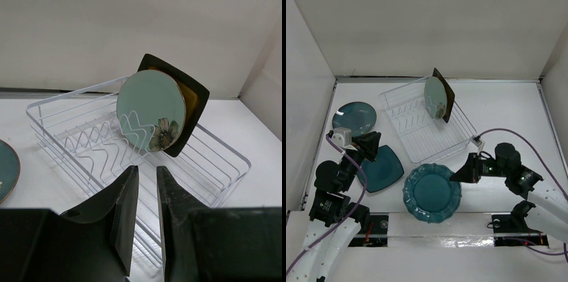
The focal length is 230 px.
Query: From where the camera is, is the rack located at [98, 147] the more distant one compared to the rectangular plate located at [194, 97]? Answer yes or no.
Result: yes
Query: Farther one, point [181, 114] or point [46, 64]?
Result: point [46, 64]
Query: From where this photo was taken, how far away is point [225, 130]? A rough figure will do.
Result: 78 cm
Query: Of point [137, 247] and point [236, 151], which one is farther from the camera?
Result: point [236, 151]
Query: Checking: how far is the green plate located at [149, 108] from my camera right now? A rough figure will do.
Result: 55 cm
